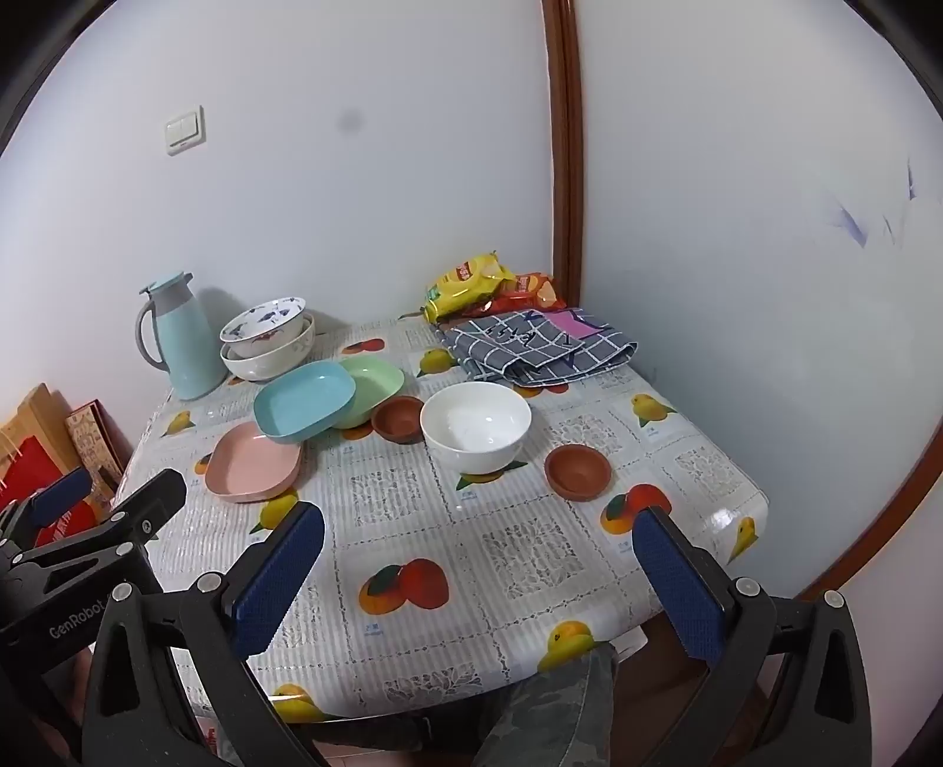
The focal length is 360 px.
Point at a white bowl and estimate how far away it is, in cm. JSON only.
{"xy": [476, 424], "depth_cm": 44.2}
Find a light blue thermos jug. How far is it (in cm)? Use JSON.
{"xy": [188, 347], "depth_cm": 50.6}
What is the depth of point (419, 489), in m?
0.387
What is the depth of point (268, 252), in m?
0.597
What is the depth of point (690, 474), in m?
0.370
